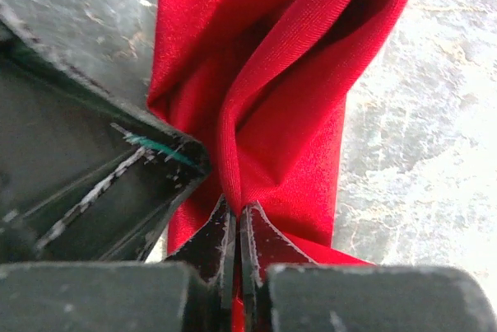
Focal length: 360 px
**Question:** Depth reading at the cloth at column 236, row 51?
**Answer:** around 14.5 centimeters

